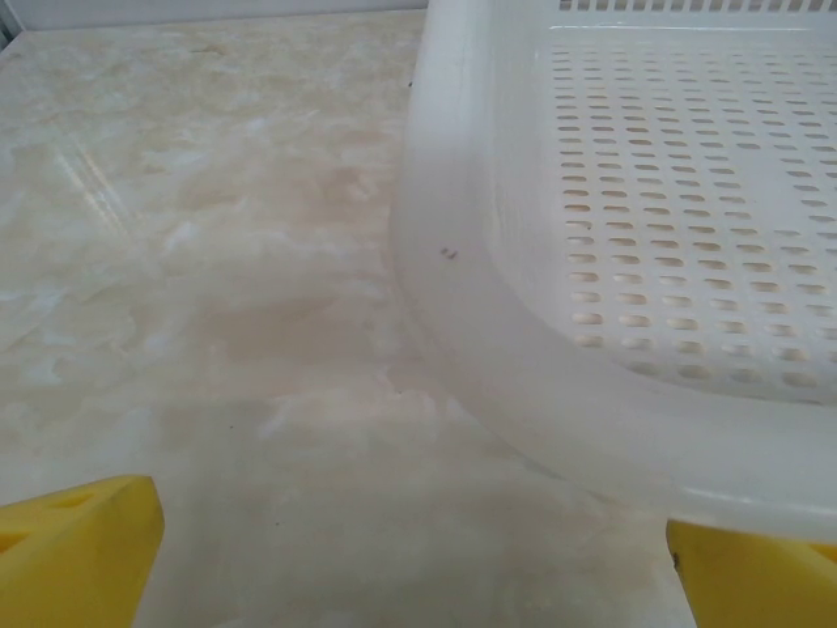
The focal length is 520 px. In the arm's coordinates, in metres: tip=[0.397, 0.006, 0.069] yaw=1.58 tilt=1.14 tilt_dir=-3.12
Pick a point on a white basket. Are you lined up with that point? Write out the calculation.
White basket: at (617, 208)
Where the gripper would land if lowered vertically: (417, 580)
Offset right in the picture ≈ 0.084 m
Offset up in the picture ≈ 0.138 m
Picture right, in the arm's axes = (cos(yaw), sin(yaw)) = (cos(1.58), sin(1.58)) = (-0.009, 1.000)
Picture up, in the arm's axes = (-sin(yaw), cos(yaw)) = (-1.000, -0.009)
Move = offset right · picture right + offset up · picture up = 0.084 · (-0.009, 1.000) + 0.138 · (-1.000, -0.009) = (-0.139, 0.083) m
Target = tip + move = (0.397, 0.006) + (-0.139, 0.083) = (0.258, 0.089) m
Length of the move = √((-0.139)² + 0.083²) = 0.162 m
Lined up (within 0.02 m)? 0.162 ≥ 0.02, so no
